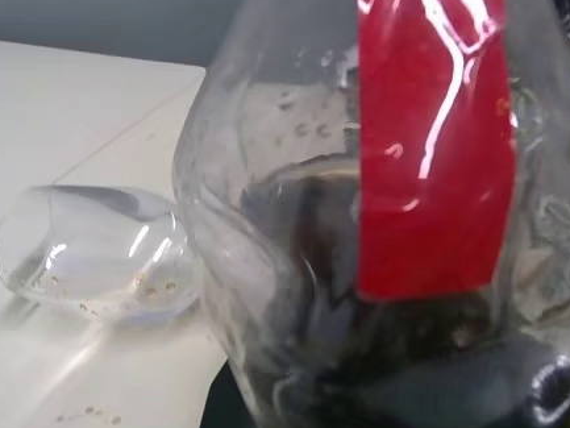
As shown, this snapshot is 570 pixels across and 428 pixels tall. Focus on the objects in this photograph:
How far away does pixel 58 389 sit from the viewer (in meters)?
0.249

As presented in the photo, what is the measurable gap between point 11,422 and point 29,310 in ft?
0.233

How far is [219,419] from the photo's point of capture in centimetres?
6.9

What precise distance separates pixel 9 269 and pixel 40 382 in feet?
0.252

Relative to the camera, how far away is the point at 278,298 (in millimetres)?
102

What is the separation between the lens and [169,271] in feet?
0.986

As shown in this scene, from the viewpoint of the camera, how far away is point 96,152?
0.458m

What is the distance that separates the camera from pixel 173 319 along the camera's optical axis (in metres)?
0.286

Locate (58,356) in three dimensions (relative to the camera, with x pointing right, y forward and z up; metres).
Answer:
(-0.111, 0.265, -0.071)

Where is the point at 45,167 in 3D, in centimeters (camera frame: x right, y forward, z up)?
(-18.9, 43.2, 3.7)

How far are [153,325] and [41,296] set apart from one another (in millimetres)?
65

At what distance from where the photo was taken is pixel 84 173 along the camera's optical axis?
0.427m

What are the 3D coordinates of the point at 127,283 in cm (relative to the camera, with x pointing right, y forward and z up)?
(-8.9, 30.4, -4.0)

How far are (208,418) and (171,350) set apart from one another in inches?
8.17

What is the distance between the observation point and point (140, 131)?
0.498 metres

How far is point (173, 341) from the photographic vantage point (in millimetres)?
273
